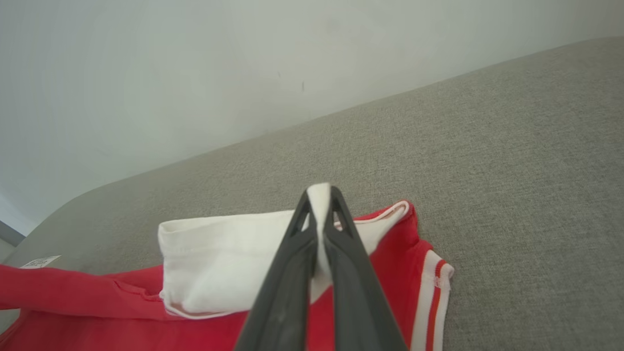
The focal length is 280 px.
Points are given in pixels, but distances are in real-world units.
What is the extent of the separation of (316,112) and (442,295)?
42.7cm

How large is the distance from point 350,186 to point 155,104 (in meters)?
0.50

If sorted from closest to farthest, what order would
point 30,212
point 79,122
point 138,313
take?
point 138,313
point 79,122
point 30,212

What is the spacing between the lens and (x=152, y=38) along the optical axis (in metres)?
0.47

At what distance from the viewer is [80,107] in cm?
60.2

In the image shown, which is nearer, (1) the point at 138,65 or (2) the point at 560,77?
(2) the point at 560,77

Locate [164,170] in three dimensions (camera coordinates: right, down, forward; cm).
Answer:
(-21.2, -0.7, 41.3)

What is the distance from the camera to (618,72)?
0.20m

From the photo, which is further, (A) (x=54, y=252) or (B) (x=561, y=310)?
(A) (x=54, y=252)

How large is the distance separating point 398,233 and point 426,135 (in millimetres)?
105

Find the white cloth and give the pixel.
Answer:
(217, 262)

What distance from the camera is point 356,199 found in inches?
8.45

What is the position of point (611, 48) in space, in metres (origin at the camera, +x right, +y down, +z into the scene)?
(0.280, -0.118, 0.226)

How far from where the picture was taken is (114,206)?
39.2cm

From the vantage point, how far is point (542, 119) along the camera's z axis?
0.20 meters

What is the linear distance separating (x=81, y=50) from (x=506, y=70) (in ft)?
2.20

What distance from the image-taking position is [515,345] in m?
0.12

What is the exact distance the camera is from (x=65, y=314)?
248 millimetres
